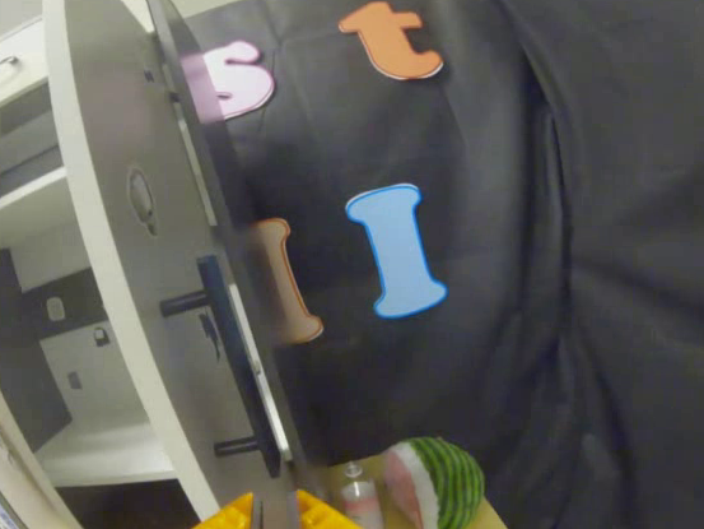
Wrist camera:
**Estimate the camera's range to the spot at pixel <536, 389>. (in centimetres) A rough figure will do.**
56 centimetres, roughly.

**Estimate the camera's range to the small bottle at pixel <359, 496>. (in centimetres) A rough figure will do.**
45 centimetres, roughly.

**Estimate the camera's range to the spot at pixel <471, 221>. (in centimetres) A rough figure will do.**
51 centimetres, roughly.

**Estimate the camera's range to the watermelon slice at pixel <432, 487>. (in centimetres) A rough figure will do.**
43 centimetres, roughly.

**Estimate the camera's range to the spot at pixel <467, 125>. (in centimetres) A rough figure will do.**
50 centimetres, roughly.

**Estimate the camera's range to the spot at pixel <548, 163>. (in centimetres) A rough figure will do.**
49 centimetres, roughly.

